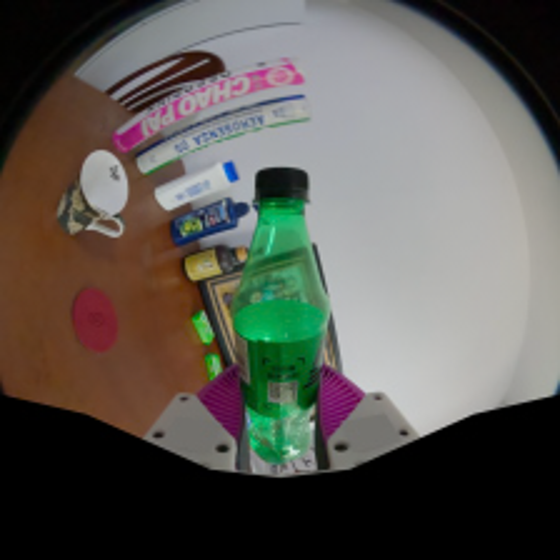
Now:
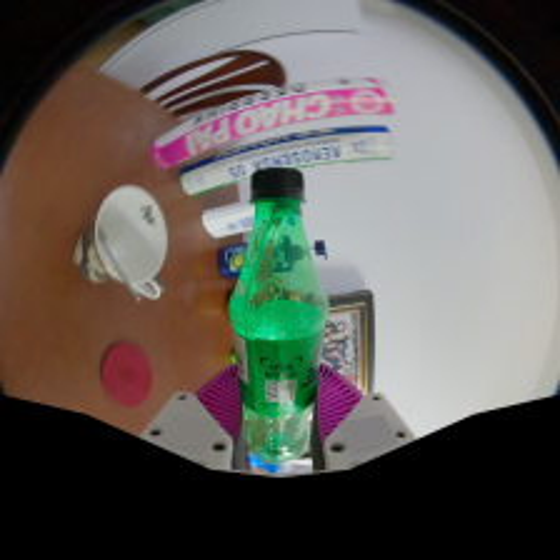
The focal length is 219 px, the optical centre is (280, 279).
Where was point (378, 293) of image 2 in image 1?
[320, 244]
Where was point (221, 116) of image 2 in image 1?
[167, 103]
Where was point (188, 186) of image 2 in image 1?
[142, 166]
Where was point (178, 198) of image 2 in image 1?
[135, 177]
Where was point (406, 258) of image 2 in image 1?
[344, 211]
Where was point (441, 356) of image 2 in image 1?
[400, 300]
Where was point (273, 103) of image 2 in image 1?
[207, 88]
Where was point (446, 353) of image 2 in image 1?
[405, 297]
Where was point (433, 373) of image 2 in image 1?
[397, 319]
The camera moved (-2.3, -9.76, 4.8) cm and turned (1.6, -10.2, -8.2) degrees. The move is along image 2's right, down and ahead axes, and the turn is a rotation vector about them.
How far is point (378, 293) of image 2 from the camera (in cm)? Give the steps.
In image 1: (320, 244)
Lens distortion: too large to triangulate
Depth by eye ≈ 58.7 cm
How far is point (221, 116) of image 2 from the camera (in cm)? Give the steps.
In image 1: (167, 103)
Lens distortion: too large to triangulate
Depth by eye ≈ 23.8 cm
